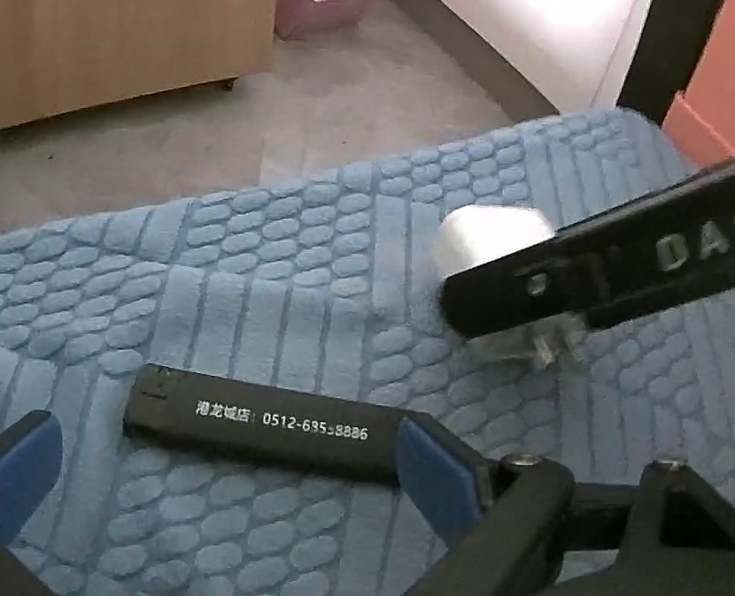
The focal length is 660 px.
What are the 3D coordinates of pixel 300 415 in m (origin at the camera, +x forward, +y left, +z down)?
(0.183, 0.018, 0.033)

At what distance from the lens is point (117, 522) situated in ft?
0.532

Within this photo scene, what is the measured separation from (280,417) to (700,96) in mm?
269

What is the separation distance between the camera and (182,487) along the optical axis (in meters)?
0.172

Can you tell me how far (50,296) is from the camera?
19.8 centimetres

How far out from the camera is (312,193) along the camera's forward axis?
0.807 feet

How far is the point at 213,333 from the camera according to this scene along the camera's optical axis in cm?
20.4

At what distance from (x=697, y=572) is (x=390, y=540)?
0.118 meters

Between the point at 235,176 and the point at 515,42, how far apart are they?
0.468m

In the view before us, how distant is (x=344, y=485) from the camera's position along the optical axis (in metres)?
0.183

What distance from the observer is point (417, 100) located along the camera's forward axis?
1.000m

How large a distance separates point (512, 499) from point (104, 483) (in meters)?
0.121

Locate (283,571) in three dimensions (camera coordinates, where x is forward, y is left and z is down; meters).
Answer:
(0.165, 0.020, 0.073)

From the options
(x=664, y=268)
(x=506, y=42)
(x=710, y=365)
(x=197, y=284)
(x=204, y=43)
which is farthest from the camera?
(x=506, y=42)

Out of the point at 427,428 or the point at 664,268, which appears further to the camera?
the point at 427,428

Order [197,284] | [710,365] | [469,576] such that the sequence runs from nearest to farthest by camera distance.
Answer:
[469,576] < [197,284] < [710,365]

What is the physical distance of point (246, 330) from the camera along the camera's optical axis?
8.14 inches

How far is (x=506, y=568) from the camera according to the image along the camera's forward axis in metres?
0.074

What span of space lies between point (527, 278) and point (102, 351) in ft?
0.412

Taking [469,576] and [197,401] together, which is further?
[197,401]

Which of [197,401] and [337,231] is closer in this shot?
[197,401]

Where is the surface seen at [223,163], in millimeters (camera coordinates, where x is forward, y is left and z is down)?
(832, 184, -175)
